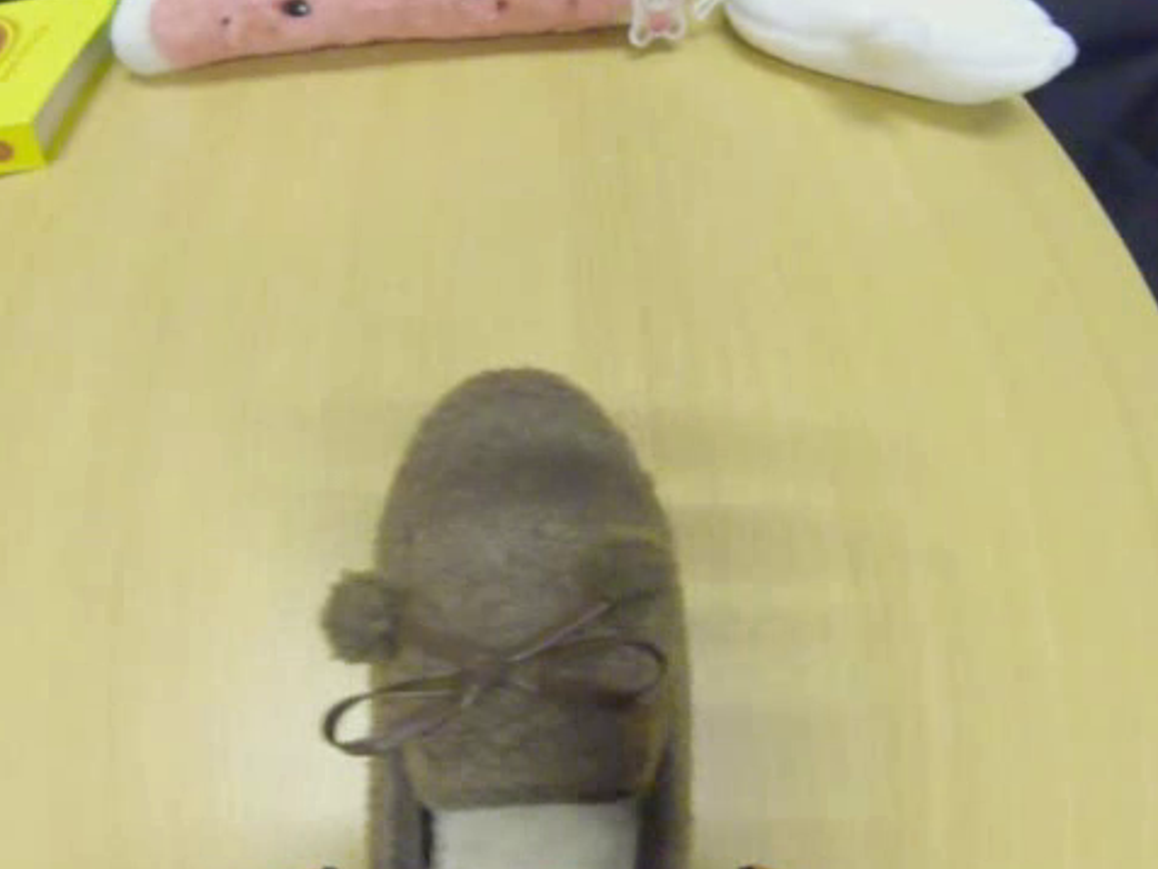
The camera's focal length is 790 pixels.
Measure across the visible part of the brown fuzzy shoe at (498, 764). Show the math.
Real size ≈ 7.3 cm
Opposite edges: (366, 770), (691, 756)
Size in the image = √((691 − 366)² + (770 − 756)²) = 325 px
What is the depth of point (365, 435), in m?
0.264
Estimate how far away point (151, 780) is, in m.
0.215
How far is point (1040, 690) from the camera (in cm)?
25.0
